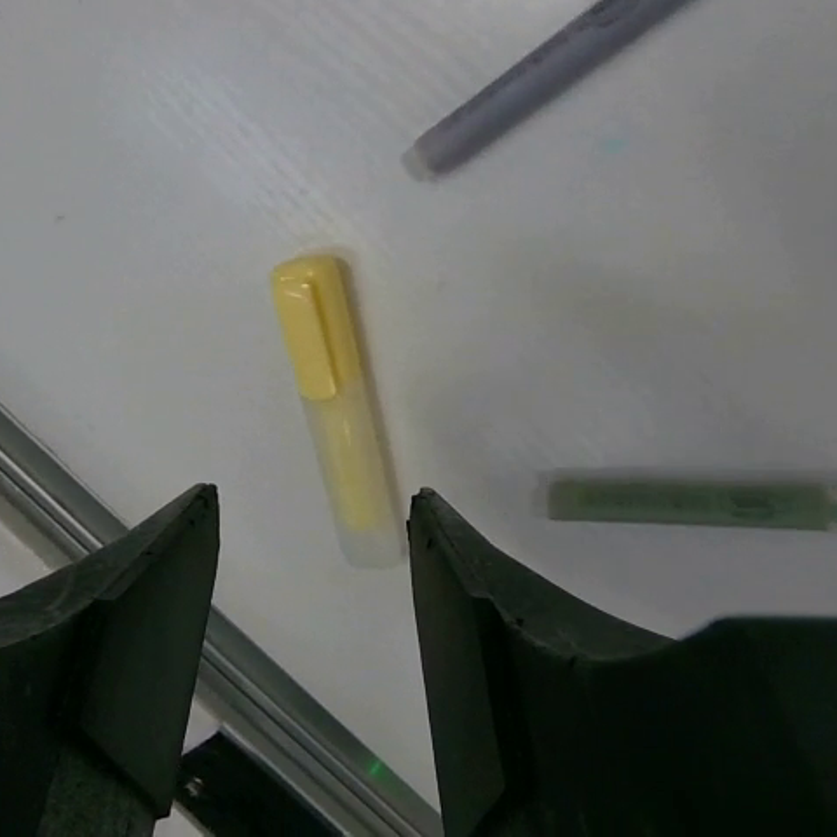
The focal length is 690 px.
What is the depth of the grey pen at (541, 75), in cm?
17.2
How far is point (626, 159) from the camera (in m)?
0.174
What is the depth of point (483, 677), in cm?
7.3
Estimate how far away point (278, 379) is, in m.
0.249
